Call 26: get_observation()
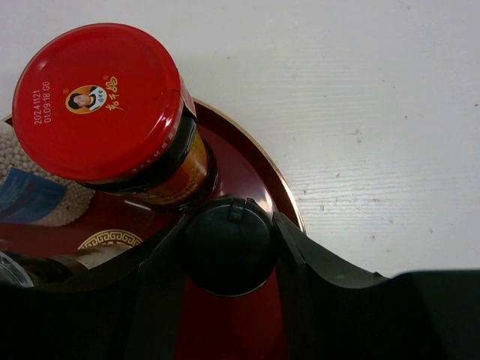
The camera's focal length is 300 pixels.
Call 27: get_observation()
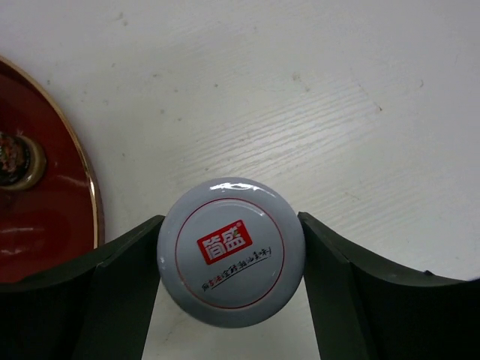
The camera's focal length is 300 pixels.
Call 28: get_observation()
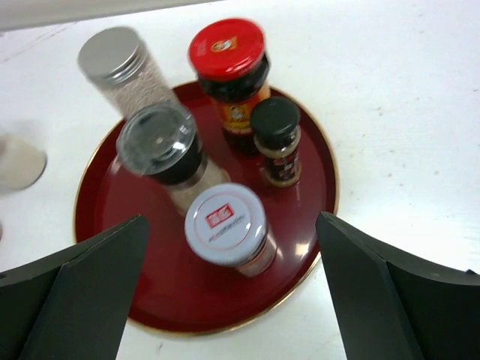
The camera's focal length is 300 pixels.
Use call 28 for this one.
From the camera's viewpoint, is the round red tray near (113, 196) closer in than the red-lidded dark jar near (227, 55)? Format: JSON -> {"value": false}
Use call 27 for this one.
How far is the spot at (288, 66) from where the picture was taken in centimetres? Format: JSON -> {"value_cm": 22.5}
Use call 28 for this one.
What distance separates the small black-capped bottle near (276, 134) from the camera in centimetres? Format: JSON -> {"value_cm": 23.5}
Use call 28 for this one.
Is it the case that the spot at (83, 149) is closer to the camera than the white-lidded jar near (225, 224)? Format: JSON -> {"value": false}
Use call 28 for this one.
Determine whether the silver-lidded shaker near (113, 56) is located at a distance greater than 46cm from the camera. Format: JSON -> {"value": false}
